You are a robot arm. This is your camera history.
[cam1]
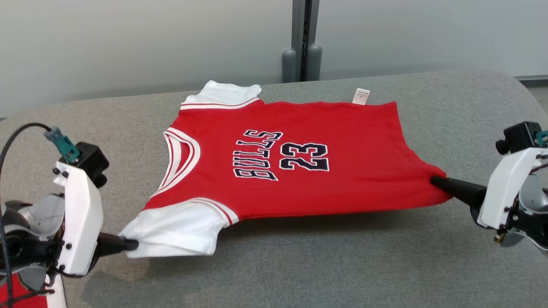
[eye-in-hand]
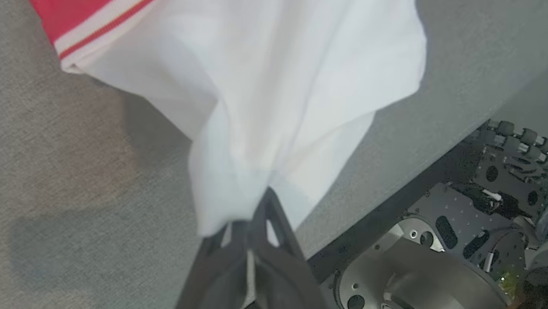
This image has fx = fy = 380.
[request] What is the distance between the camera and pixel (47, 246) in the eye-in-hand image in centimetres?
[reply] 21.0 cm
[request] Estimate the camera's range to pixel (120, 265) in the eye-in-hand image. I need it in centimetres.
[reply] 23.0 cm
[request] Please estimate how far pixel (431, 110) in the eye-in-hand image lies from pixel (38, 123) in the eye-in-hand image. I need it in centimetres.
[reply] 27.6 cm
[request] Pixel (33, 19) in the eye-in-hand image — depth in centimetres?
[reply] 18.8 cm
